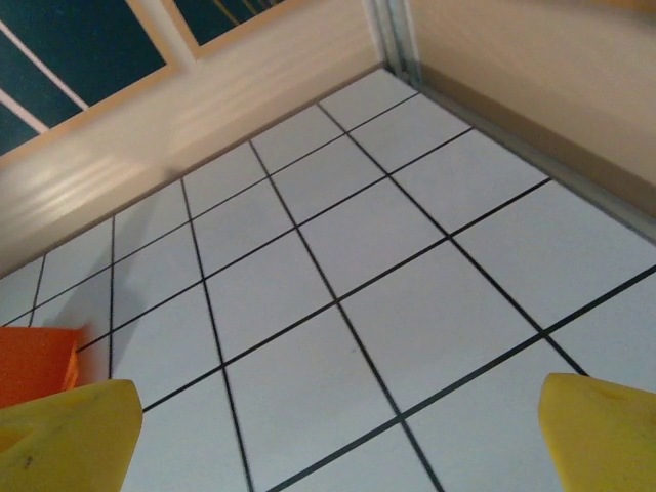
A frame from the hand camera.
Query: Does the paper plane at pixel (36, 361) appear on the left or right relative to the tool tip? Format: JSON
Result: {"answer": "left"}
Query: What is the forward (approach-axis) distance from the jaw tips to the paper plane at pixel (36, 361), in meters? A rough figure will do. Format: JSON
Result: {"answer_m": 0.19}
